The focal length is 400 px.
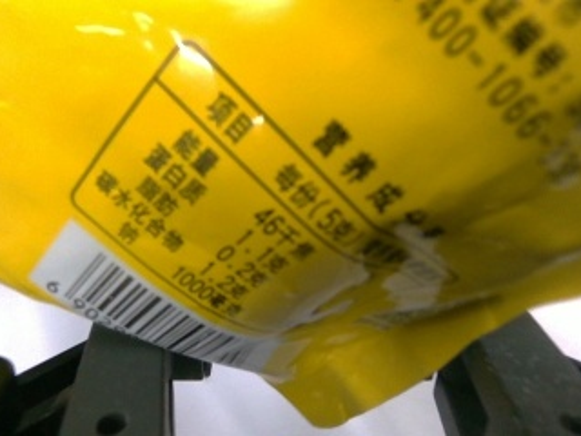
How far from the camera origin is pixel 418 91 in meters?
0.038

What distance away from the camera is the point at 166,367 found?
0.197 ft

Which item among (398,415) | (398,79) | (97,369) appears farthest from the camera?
(398,415)

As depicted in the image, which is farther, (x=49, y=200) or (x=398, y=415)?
(x=398, y=415)

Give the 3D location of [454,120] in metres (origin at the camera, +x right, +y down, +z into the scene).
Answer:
(0.015, -0.009, 0.039)

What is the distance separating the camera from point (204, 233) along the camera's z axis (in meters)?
0.045

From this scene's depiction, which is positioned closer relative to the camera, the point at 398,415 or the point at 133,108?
the point at 133,108

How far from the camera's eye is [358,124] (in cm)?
3.9

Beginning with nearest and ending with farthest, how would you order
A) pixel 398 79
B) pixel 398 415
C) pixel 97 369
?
pixel 398 79 < pixel 97 369 < pixel 398 415

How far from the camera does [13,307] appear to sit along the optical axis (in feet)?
0.560

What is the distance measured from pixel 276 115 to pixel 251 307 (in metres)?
0.026

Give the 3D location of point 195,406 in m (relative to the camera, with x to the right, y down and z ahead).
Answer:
(-0.034, 0.067, 0.137)

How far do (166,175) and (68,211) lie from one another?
1.3cm

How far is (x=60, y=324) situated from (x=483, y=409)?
0.539 feet

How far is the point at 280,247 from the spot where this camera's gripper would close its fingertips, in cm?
6.7

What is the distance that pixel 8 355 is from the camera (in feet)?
0.515

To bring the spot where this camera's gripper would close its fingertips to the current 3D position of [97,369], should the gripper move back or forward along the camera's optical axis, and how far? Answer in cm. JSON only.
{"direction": "back", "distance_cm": 5.5}

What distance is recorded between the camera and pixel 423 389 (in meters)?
0.133

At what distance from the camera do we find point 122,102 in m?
0.039

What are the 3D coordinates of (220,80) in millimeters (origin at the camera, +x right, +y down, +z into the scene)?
(-7, -13, 38)

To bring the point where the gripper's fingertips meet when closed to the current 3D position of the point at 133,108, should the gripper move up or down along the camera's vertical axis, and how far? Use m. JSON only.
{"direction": "up", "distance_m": 0.018}

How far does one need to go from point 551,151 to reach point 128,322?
5.4 centimetres

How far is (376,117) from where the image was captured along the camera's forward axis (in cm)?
3.9

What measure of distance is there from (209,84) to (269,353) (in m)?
0.043

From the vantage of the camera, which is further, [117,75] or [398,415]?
[398,415]

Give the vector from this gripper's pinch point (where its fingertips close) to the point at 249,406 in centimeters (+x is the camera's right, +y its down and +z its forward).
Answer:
(-1.3, 5.9, 2.3)
